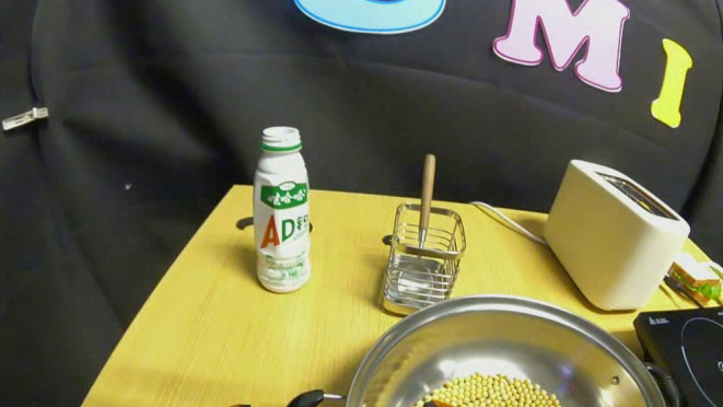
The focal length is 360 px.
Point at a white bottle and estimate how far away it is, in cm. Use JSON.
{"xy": [281, 211], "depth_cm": 33.6}
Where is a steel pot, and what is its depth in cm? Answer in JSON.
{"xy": [513, 342], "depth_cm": 30.0}
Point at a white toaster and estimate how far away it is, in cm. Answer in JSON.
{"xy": [610, 232], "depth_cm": 37.5}
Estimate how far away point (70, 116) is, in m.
0.47
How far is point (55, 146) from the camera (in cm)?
46.6
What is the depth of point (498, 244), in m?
0.54
